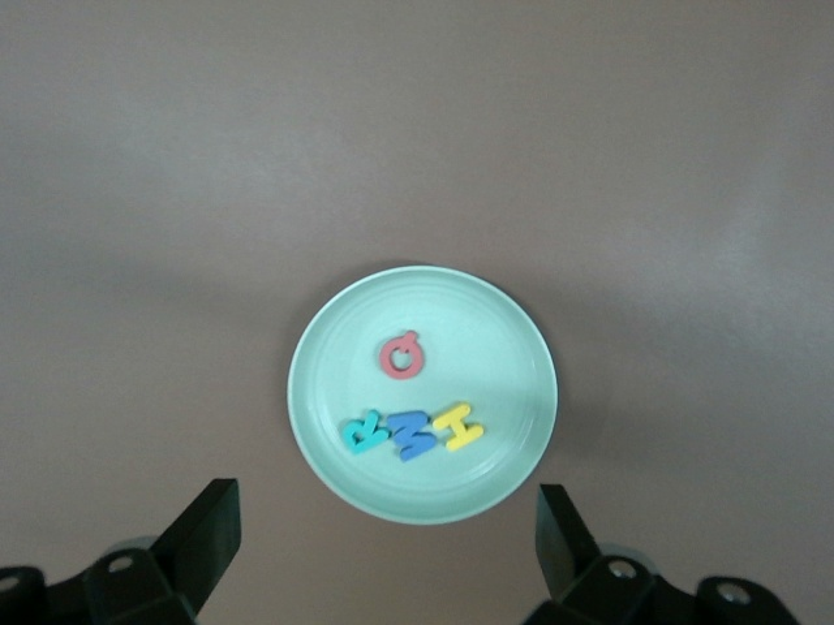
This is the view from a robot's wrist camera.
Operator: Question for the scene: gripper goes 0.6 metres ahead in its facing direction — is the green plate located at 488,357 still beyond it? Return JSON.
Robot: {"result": false}
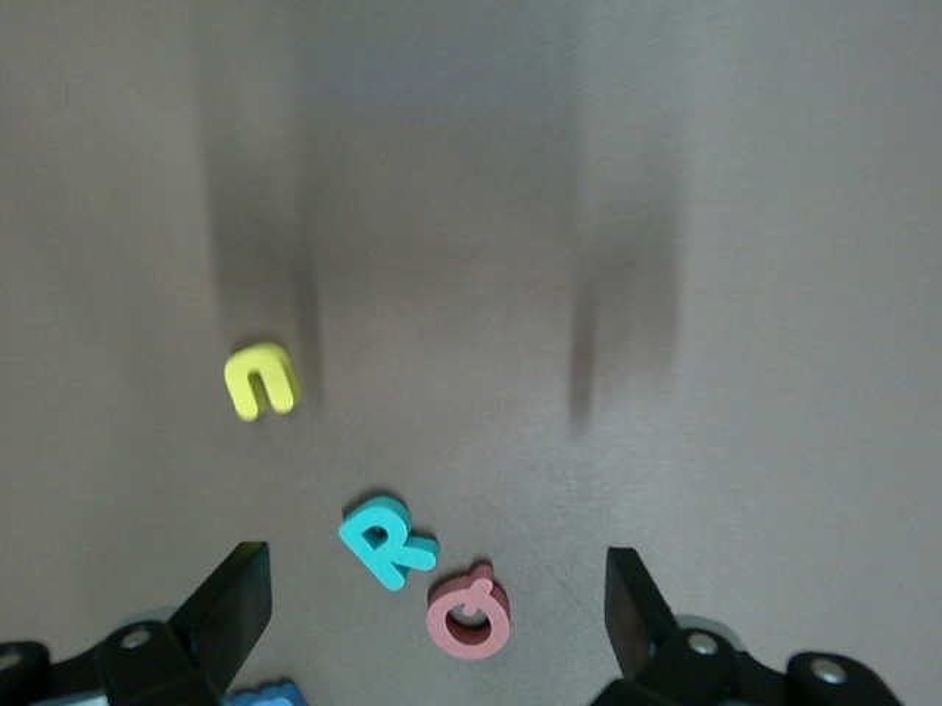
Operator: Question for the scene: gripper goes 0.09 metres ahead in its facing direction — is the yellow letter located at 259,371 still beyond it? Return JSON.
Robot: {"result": false}
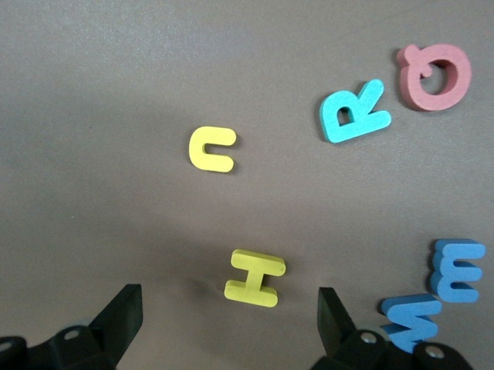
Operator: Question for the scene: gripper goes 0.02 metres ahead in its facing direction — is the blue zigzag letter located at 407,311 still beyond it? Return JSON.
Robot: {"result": false}
